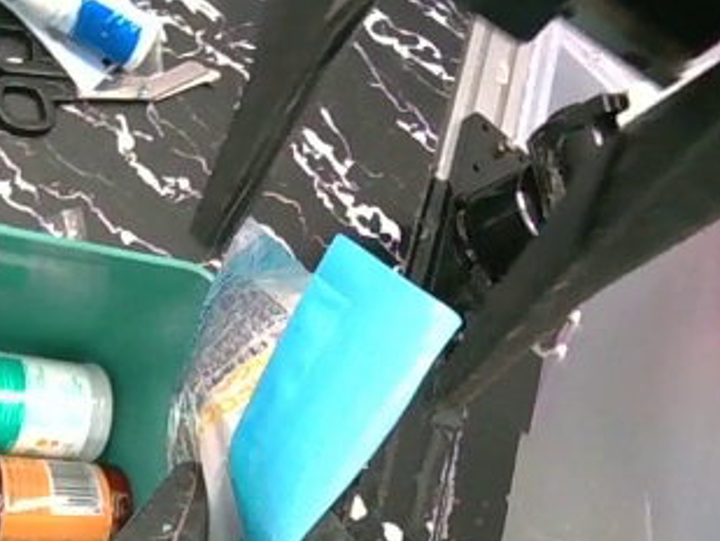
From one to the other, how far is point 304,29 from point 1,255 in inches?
7.37

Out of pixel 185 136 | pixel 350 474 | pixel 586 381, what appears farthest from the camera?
pixel 586 381

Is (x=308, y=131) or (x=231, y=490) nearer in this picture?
(x=231, y=490)

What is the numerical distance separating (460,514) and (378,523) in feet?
0.206

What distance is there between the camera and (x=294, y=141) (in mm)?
581

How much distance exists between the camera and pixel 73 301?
349 millimetres

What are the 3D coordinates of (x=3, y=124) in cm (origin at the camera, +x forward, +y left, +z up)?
(44.7, 17.7, 7.3)

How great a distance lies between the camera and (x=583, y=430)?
0.679 metres

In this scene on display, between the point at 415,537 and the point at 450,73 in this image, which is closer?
the point at 415,537

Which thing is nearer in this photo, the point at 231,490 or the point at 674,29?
the point at 231,490

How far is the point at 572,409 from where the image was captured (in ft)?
2.223

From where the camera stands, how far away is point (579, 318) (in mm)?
721

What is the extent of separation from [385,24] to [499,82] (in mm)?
119

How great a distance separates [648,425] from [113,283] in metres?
0.524

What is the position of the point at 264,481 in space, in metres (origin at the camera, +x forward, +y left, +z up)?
(0.107, 0.011, -0.025)

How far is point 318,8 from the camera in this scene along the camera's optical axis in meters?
0.163

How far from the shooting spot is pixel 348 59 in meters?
0.642

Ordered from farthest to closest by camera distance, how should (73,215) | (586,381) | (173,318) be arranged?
(586,381) > (73,215) > (173,318)

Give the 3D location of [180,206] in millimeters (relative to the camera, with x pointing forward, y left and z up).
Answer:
(505, 100, 35)

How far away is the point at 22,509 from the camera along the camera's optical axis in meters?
0.341

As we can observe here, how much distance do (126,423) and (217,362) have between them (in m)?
0.268

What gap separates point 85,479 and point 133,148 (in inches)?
7.95

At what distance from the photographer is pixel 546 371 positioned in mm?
673
